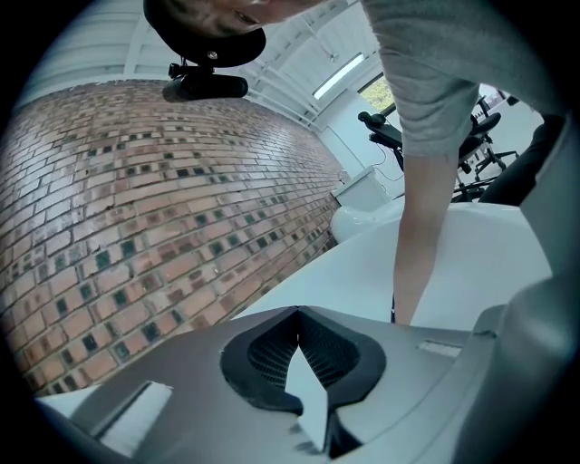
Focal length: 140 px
Q: Tell me how far into the scene the surface at (308, 193) sits, measured from the camera.
1: 108.0 cm
2: 49.6 cm
3: 22.8 cm
A: 1
Q: Checking: how far is the surface at (328, 130) from my camera right now?
1: 540.5 cm
2: 266.5 cm
A: 2
Q: Estimate depth: the surface at (312, 259).
1: 75.0 cm
2: 476.3 cm
3: 257.2 cm
4: 138.9 cm
A: 1
